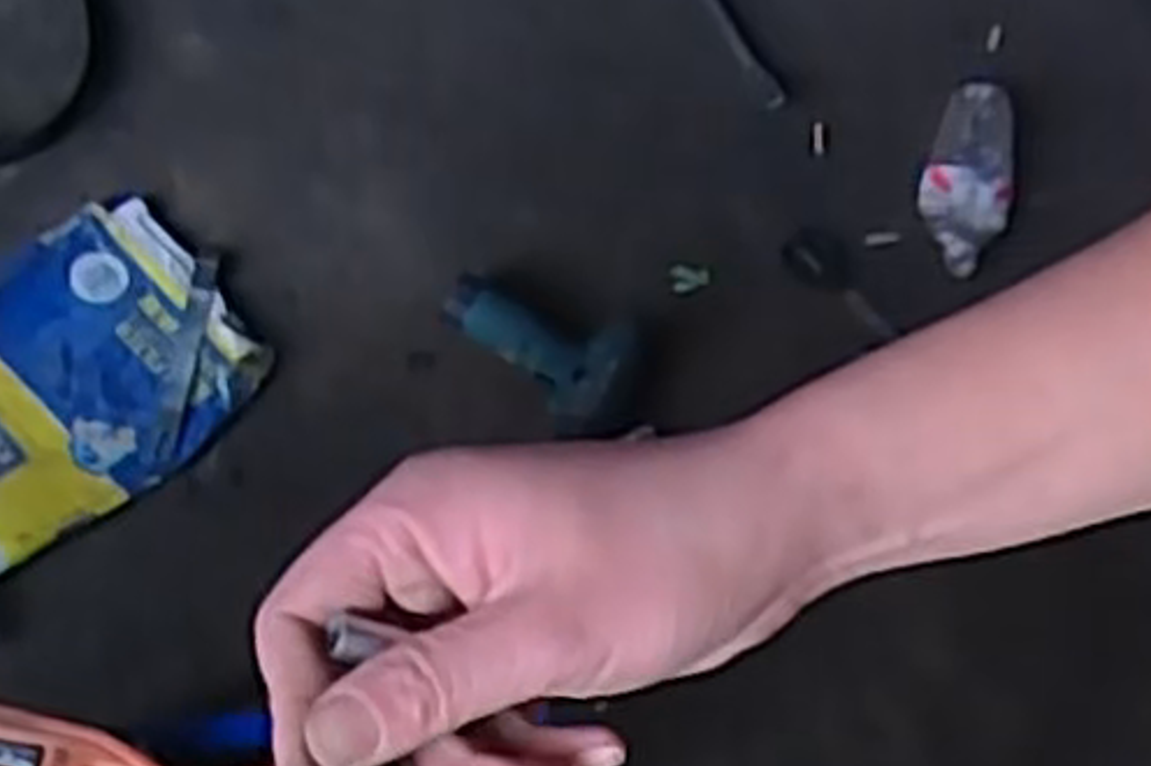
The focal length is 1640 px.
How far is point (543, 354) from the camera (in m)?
1.41
